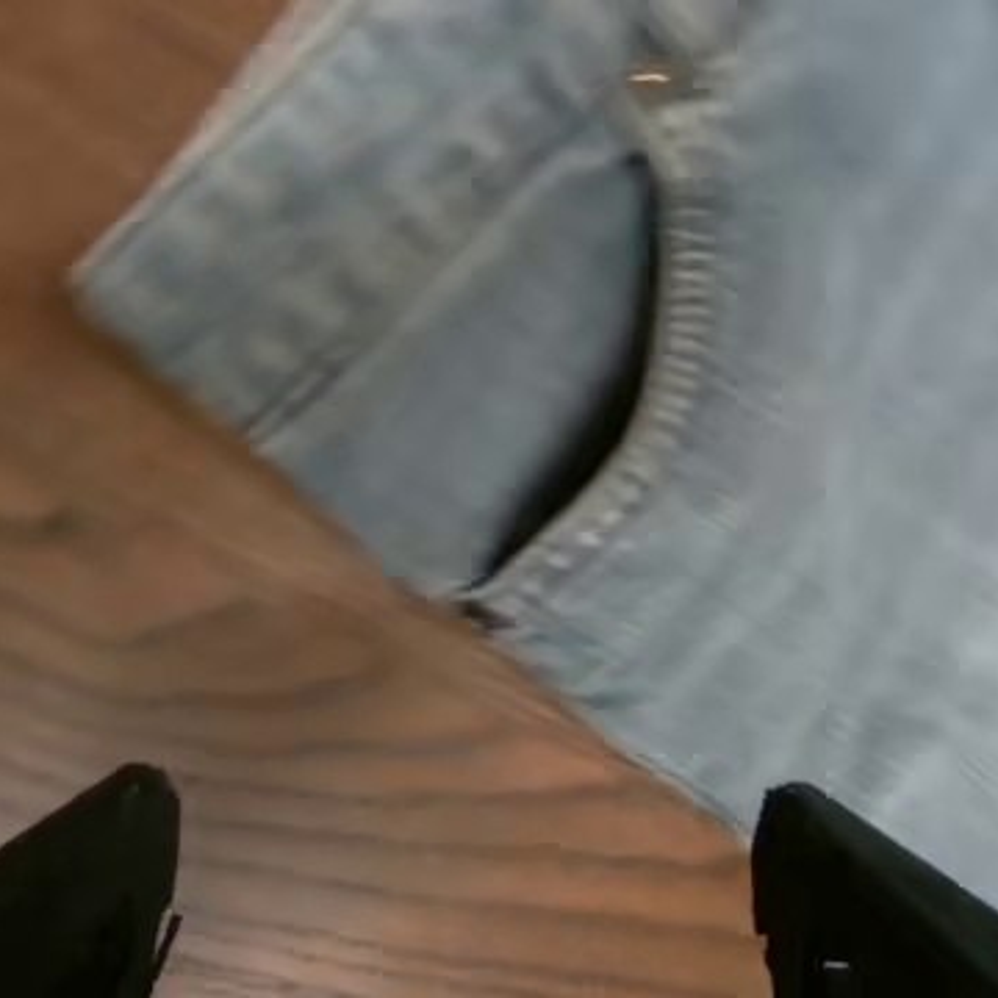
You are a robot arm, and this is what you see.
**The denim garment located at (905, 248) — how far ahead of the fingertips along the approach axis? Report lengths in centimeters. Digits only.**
13.7

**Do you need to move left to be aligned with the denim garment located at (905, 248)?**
No.

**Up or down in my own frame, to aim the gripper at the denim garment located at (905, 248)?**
up

